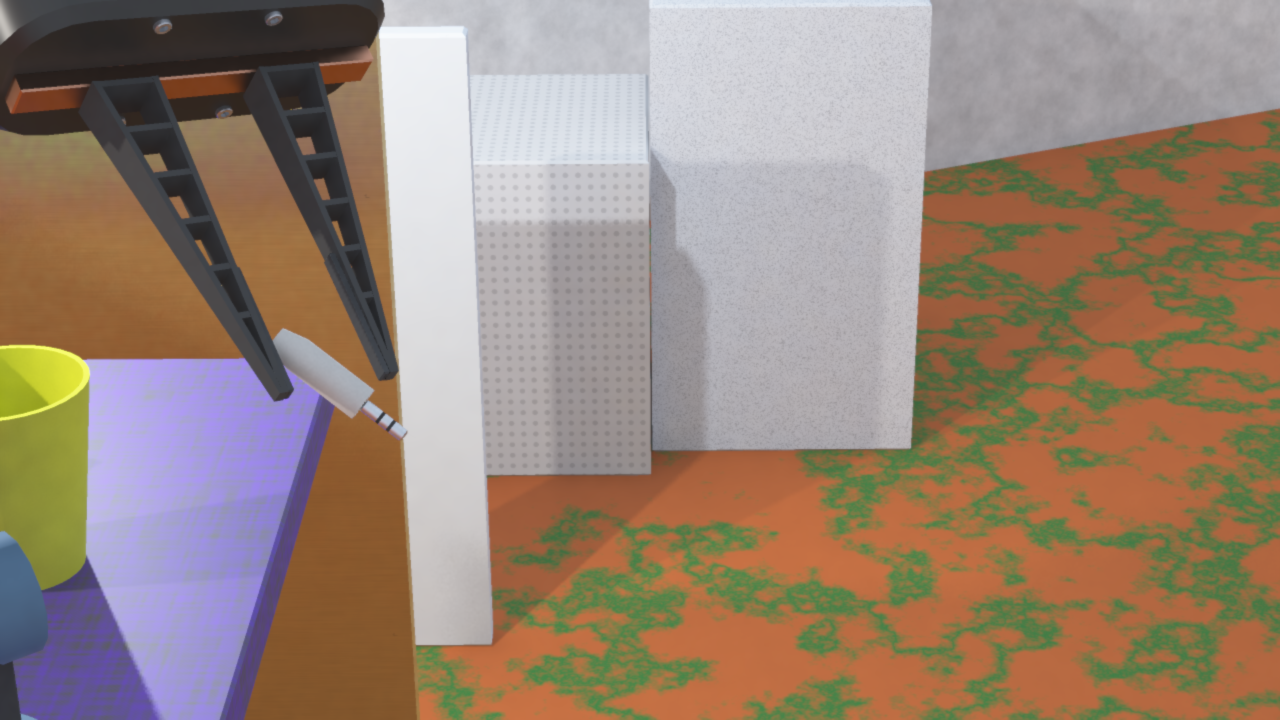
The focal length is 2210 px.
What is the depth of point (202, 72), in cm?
61.8
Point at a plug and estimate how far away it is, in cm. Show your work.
Pixel: (331, 380)
Endpoints: (275, 337), (404, 436)
Span in pixels = sqrt((404 - 275)^2 + (436 - 337)^2) = 163 px
Physical span: about 4.3 cm
Depth = focal length * physical span / span in pixels = 2210 * 4.3 / 163 = 58.3 cm
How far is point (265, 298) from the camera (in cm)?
159.0
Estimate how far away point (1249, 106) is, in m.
4.648
